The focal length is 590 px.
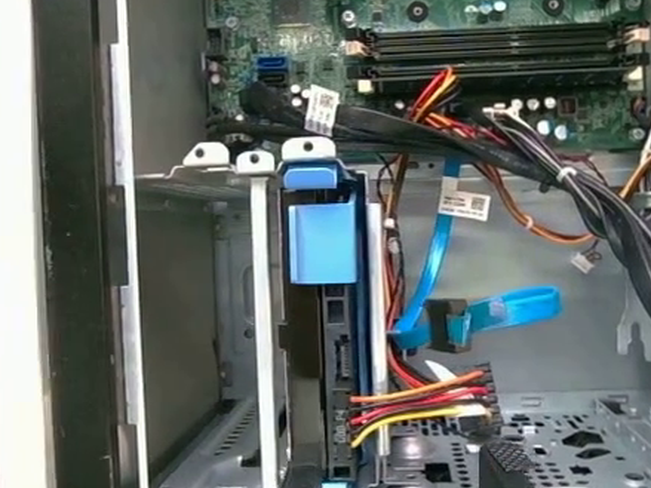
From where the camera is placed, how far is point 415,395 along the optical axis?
196 millimetres

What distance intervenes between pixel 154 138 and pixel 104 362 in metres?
0.110

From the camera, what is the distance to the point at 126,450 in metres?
0.193

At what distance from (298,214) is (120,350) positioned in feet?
0.234

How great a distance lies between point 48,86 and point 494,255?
9.72 inches

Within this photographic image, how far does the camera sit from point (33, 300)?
37.7 cm

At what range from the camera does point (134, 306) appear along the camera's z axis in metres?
0.192

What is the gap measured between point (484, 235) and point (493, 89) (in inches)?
3.28

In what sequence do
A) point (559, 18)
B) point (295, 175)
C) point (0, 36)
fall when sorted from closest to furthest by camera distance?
point (295, 175), point (559, 18), point (0, 36)

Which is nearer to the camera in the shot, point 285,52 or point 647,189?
point 647,189

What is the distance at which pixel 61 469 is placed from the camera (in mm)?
189

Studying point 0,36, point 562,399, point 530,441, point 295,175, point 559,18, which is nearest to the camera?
point 295,175

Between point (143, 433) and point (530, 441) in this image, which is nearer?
point (143, 433)

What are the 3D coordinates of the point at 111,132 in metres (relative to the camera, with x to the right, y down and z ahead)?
(-0.067, -0.035, 0.191)

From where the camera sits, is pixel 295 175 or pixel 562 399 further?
pixel 562 399

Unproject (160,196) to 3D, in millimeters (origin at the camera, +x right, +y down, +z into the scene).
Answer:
(-74, -21, 271)

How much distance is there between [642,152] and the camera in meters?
0.301

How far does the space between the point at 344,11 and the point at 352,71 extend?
4.4 centimetres

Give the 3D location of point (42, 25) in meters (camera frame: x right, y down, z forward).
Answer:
(-0.087, -0.067, 0.186)

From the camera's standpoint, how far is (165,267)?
0.273 meters

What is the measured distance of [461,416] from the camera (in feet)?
0.665

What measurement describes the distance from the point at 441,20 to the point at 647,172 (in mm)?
139

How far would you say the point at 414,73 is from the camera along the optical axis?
319mm
